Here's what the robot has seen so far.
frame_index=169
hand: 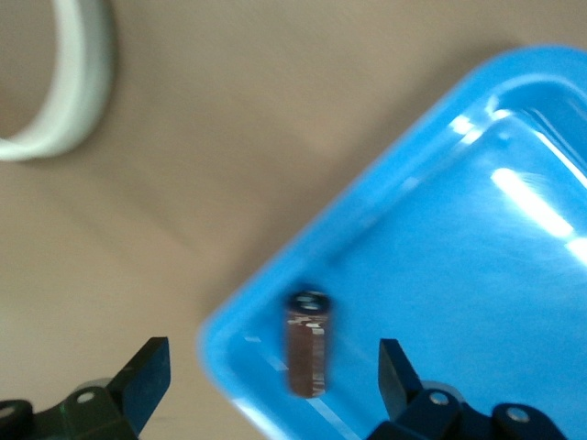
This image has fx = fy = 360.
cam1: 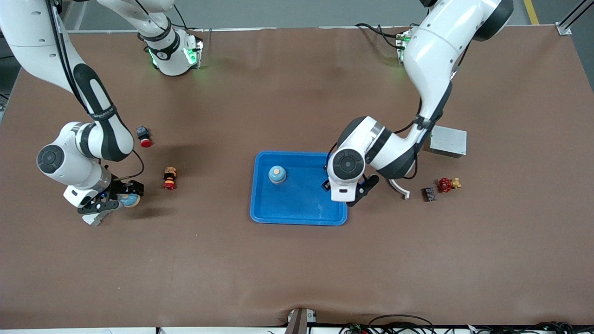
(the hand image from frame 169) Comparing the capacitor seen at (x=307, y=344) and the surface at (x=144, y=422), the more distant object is the capacitor seen at (x=307, y=344).
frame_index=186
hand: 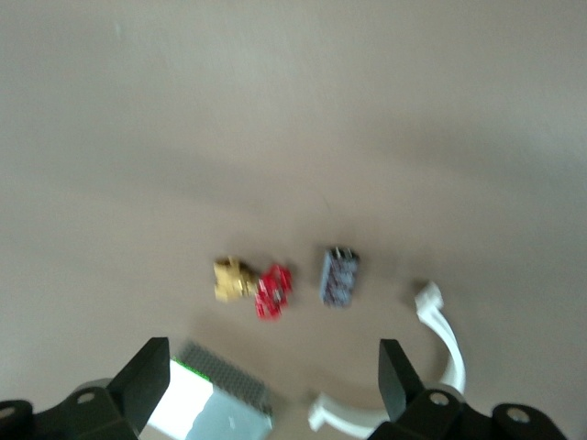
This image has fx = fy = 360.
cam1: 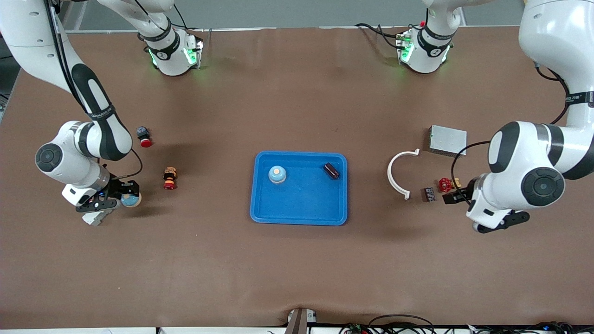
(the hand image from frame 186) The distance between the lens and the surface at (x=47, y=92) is 334 millimeters.
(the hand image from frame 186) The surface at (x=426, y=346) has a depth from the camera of 342 millimeters.
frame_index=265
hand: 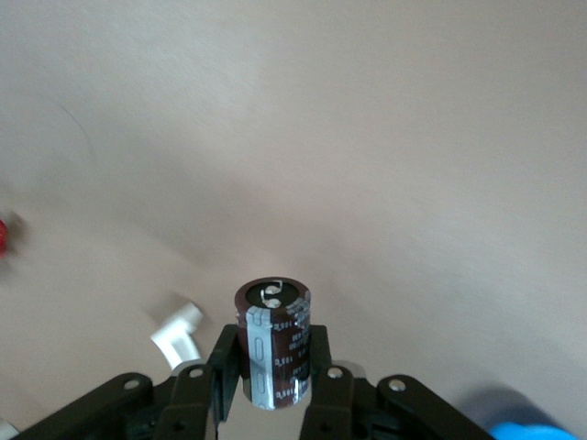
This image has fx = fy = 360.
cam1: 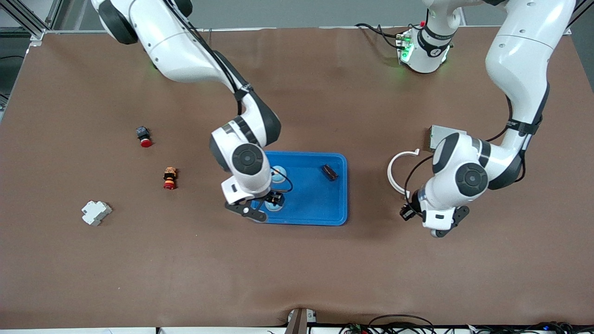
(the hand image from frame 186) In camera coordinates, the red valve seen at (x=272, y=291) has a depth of 311 millimeters.
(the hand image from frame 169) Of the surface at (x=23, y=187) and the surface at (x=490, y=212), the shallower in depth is the surface at (x=490, y=212).
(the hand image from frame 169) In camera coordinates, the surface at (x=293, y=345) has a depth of 200 millimeters.
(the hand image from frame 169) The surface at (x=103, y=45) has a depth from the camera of 211 millimeters.
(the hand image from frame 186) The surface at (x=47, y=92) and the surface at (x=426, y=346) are 437 millimeters apart.
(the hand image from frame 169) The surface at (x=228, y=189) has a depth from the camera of 227 millimeters.
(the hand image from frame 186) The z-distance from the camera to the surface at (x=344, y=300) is 313 millimeters.
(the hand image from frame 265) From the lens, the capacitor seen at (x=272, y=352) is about 129 millimeters away.
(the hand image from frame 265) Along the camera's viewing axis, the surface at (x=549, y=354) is 256 millimeters out.
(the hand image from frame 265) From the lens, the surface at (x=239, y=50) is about 214 millimeters away.
